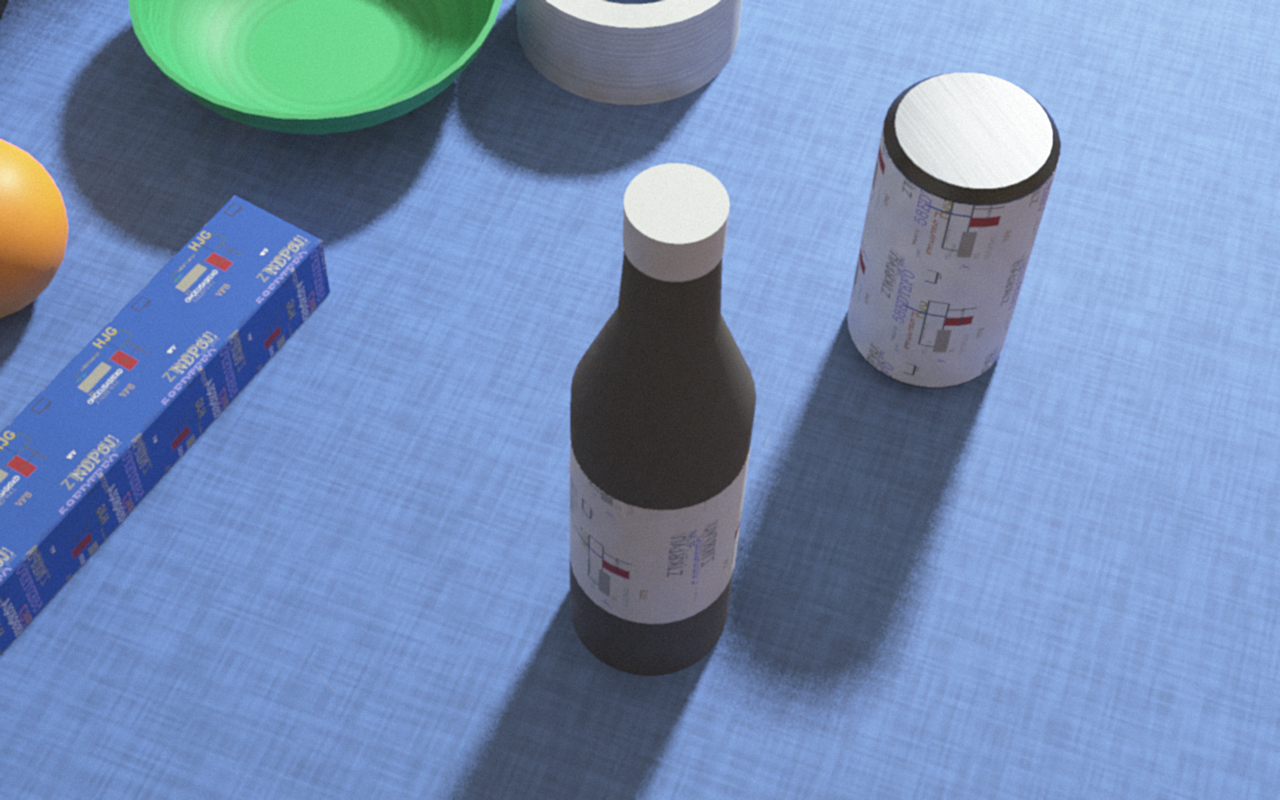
(1) Does the camera see the bottle at (660,438) from a shorter distance than the can at (950,227)? Reply YES or NO.
Solution: YES.
(2) Between pixel (488,213) and pixel (711,461), which is nearer the lens?
Solution: Pixel (711,461) is nearer the lens.
(3) Tell me how far it is between the can at (950,227) and the bottle at (660,438). (Unit: centimeters) Roughly is fine.
Solution: Close to 17 centimeters.
(4) From the camera, how far is pixel (562,429)? (Unit: centimeters) Roughly is fine.
Solution: It's about 80 centimeters away.
(5) Need the farther of pixel (384,15) and pixel (598,351) from the camera.
Solution: Looks like pixel (384,15).
